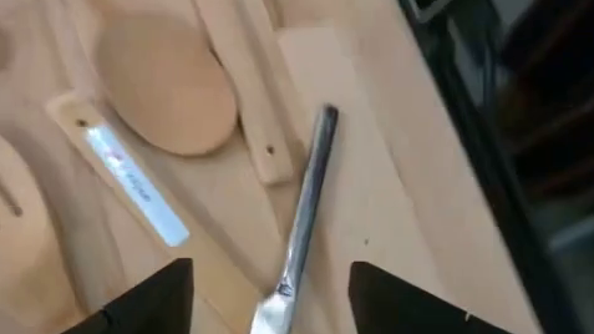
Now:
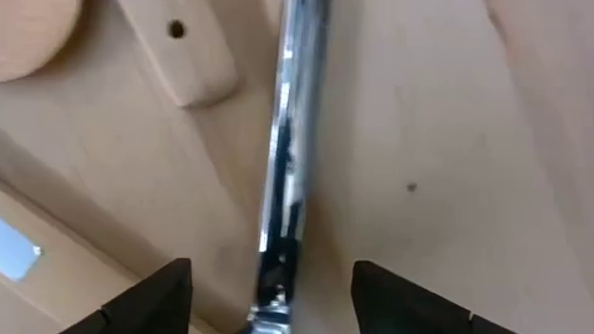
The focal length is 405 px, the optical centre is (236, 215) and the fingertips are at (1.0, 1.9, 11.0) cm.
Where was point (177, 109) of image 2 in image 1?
[262, 186]
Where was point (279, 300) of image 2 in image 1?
[289, 283]
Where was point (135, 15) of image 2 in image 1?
[253, 141]
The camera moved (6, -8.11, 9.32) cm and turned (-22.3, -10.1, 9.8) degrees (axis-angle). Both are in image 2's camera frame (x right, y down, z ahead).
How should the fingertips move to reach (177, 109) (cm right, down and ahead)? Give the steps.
Same point in image 1: (262, 186)
Lens distortion: small
Without the rotation = (262, 186) rotated by (22.3, 10.1, -9.8) degrees = (322, -1)
Shift in x = 322 - 177 = 145 px
Pixels from centre = 322 - 236 = 86 px
Depth = (focal length * move right - pixels from centre * move ahead) / shift = (405 * 6 - 86 * 9.32) / 145 = (2430 - 801.52) / 145 = 1628.48 / 145 = 11.2 cm
Right of the camera = (x - centre x) * depth / focal length = (177 - 236) * 11.2 / 405 = -1.6 cm
Down from the camera = (y - centre y) * depth / focal length = (109 - 215) * 11.2 / 405 = -2.9 cm
Offset = (right, down, depth) - fingertips = (-1.6, -2.9, 11.2) - (1.0, 1.9, 11.0) = (-2.6, -4.8, 0.2) cm
If I closed now, would that point be between the fingertips? no
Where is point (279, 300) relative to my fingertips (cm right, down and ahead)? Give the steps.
Same point in image 1: (289, 283)
Lens distortion: small
Without the rotation = (289, 283) rotated by (22.3, 10.1, -9.8) degrees = (364, 106)
Shift in y = 106 - 300 = -194 px
Pixels from centre = 106 - 215 = -109 px
Depth = (focal length * move down - pixels from centre * move ahead) / shift = (405 * (-8.11) - (-109) * 9.32) / (-194) = (-3284.55 - (-1015.88)) / (-194) = -2268.67 / (-194) = 11.7 cm
Right of the camera = (x - centre x) * depth / focal length = (279 - 236) * 11.7 / 405 = 1.2 cm
Down from the camera = (y - centre y) * depth / focal length = (300 - 215) * 11.7 / 405 = 2.5 cm
Offset = (right, down, depth) - fingertips = (1.2, 2.5, 11.7) - (1.0, 1.9, 11.0) = (0.2, 0.6, 0.7) cm
If I closed now, would that point be between the fingertips? yes
